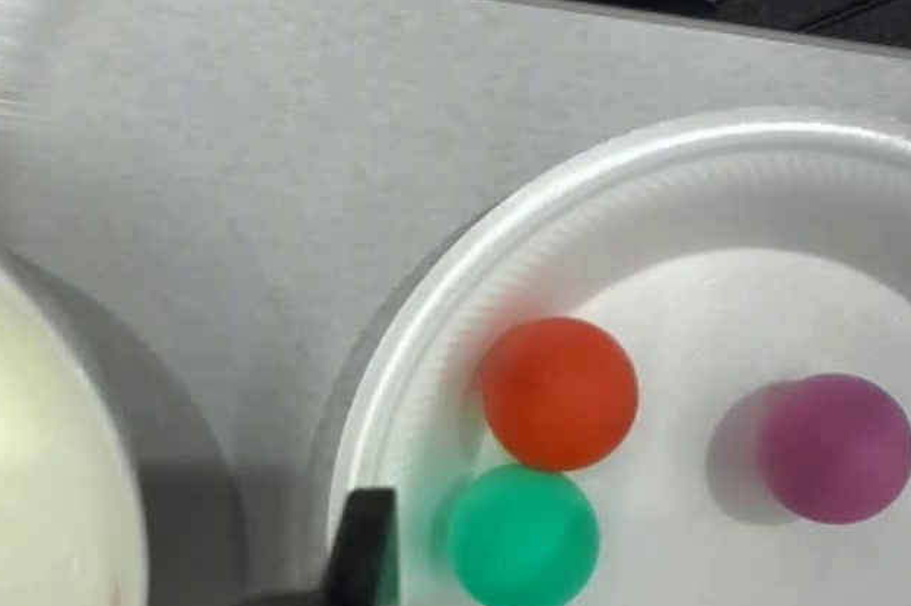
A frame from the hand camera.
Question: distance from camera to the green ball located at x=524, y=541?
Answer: 277 mm

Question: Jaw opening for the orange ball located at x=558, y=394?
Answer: 42 mm

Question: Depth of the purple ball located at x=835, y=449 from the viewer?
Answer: 277 mm

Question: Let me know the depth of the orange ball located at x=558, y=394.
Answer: 273 mm

